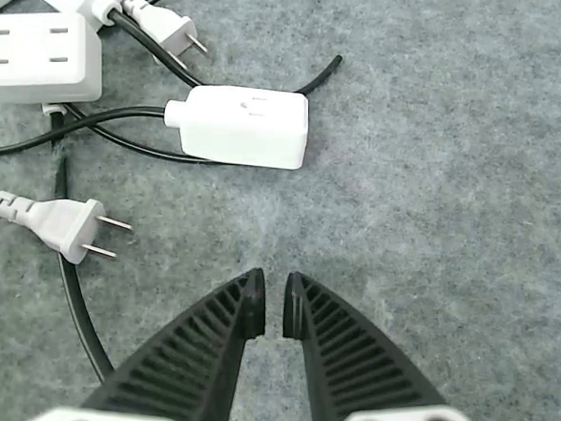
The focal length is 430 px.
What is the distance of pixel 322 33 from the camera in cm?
21.6

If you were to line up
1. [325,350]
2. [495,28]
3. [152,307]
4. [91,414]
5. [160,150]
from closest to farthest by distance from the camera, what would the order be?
[91,414] → [325,350] → [152,307] → [160,150] → [495,28]

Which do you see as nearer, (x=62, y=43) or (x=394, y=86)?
(x=62, y=43)

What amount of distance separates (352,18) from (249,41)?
5.4 centimetres

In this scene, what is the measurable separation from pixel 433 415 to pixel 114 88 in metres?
0.191

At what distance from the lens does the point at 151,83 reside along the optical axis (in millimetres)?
206

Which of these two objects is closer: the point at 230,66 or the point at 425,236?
the point at 425,236

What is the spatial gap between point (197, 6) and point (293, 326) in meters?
0.178

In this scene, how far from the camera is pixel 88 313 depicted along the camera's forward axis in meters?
0.164

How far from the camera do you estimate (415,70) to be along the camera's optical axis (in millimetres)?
208

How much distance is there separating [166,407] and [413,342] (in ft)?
0.358

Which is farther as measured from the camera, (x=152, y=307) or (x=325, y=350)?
(x=152, y=307)

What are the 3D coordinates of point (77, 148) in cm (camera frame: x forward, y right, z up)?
(19.4, -8.9, 2.7)

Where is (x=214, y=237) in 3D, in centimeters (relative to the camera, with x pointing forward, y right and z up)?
(17.8, -2.7, -1.1)

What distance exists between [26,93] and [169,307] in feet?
0.330

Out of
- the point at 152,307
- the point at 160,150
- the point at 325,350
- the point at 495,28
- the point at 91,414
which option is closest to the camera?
the point at 91,414

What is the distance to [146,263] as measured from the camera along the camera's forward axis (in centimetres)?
17.4

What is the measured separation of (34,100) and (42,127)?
21 mm

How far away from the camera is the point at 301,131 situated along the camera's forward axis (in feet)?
0.547

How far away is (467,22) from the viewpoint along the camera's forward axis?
0.714 feet

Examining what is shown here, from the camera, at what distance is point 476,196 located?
0.183 meters

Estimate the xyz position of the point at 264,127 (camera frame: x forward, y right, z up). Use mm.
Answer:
(168, -6, 32)

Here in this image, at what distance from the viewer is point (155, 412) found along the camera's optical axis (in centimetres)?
7.9
